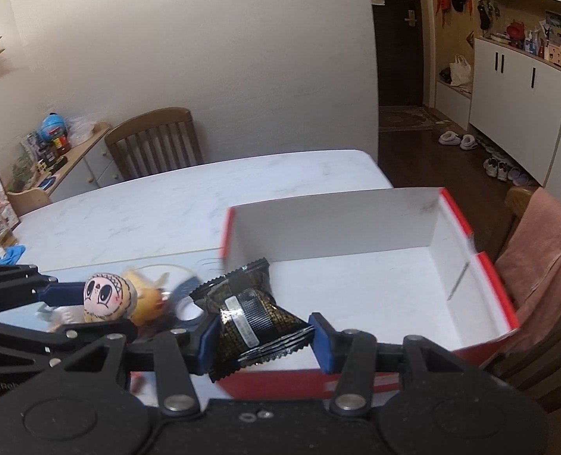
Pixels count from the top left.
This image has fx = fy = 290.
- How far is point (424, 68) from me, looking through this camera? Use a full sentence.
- Relative to the camera, point (424, 68) sits at a depth of 246.0 cm.
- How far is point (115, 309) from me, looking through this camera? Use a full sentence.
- Relative to the camera, point (115, 309) sits at a depth of 15.2 cm.
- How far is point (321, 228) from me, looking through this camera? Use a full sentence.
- Relative to the camera, point (321, 228) sits at a depth of 38.4 cm.
